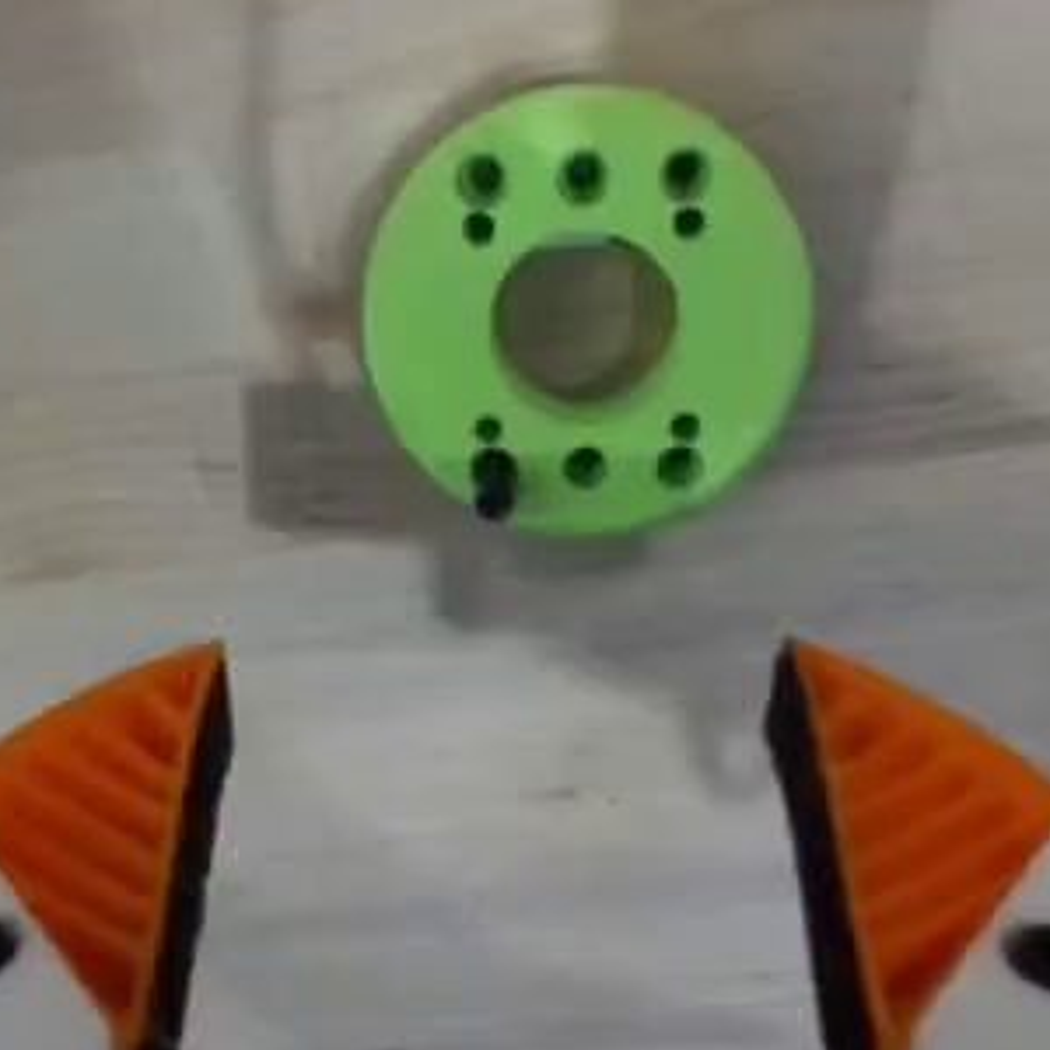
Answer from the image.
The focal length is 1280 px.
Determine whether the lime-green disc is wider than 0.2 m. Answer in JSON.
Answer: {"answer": false}
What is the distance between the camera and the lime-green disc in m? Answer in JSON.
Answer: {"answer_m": 0.245}
